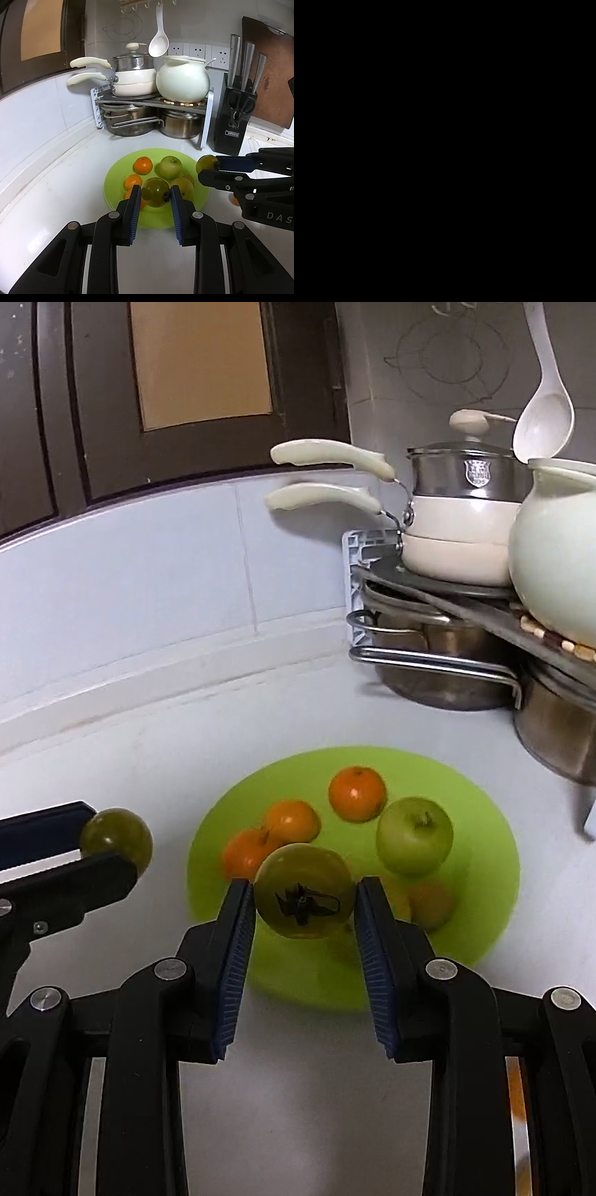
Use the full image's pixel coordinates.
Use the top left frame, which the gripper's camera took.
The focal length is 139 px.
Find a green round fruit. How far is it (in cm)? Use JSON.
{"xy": [156, 196], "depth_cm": 11.4}
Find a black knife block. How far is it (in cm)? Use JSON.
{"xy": [236, 122], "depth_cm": 32.6}
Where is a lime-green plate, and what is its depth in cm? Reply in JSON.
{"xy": [157, 218], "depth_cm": 21.9}
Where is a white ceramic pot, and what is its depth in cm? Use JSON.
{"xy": [183, 79], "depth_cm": 30.1}
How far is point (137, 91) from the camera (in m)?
0.392
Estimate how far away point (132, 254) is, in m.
0.176
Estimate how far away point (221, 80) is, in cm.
42.7
